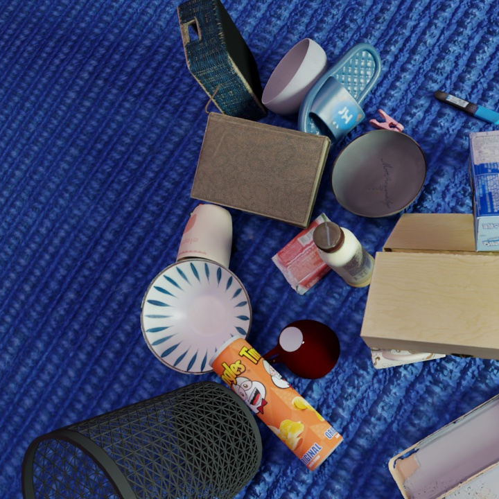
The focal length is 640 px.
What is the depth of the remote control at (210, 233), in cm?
109.6
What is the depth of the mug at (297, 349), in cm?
93.1
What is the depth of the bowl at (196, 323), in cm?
100.4
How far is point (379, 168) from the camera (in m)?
0.96
